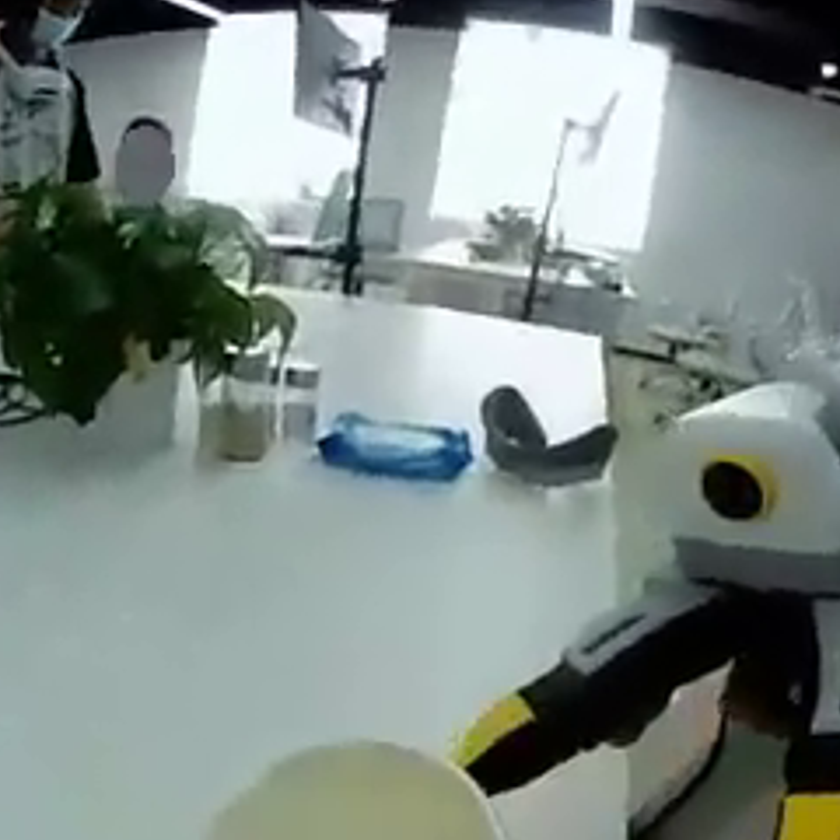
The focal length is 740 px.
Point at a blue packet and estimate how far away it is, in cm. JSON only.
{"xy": [365, 446], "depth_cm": 83.7}
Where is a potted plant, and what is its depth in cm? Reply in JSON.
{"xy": [103, 299], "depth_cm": 63.1}
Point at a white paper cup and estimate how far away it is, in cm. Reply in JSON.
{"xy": [341, 817], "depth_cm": 13.4}
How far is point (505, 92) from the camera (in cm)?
502.0
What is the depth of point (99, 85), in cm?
508.5
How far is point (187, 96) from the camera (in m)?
5.084
